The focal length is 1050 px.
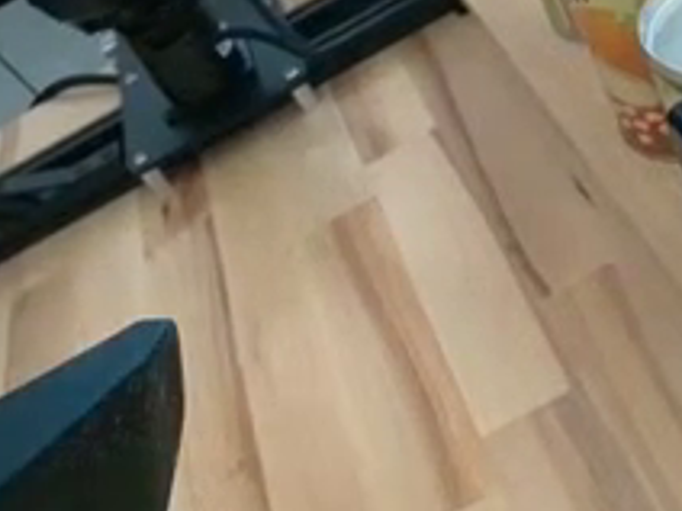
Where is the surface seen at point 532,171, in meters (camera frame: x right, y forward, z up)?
(0.096, 0.514, 0.042)

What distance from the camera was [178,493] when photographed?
48.1 centimetres

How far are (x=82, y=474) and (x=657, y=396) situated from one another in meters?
0.34

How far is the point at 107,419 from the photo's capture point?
88 millimetres

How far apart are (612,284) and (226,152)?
29.4cm

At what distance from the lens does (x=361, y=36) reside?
652 millimetres

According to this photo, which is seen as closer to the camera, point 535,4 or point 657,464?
point 657,464

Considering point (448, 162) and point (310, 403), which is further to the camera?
point (448, 162)

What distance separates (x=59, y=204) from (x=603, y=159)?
377 mm

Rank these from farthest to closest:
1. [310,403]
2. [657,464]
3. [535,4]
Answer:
[535,4], [310,403], [657,464]

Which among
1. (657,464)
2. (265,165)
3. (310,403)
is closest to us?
(657,464)

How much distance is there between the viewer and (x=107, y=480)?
0.292ft

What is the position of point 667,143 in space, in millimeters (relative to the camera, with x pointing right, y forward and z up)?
(129, 403, 44)

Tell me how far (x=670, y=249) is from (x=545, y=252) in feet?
0.31

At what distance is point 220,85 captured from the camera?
2.162 ft

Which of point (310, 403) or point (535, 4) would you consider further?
point (535, 4)

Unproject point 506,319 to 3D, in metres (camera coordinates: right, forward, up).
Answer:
(0.073, 0.457, -0.028)

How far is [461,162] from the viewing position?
54.6cm

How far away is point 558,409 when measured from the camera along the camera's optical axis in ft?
1.35

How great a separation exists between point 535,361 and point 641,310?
0.05m

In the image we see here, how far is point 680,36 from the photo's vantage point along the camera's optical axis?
0.31 m

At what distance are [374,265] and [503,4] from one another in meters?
0.16

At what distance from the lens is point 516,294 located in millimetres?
464
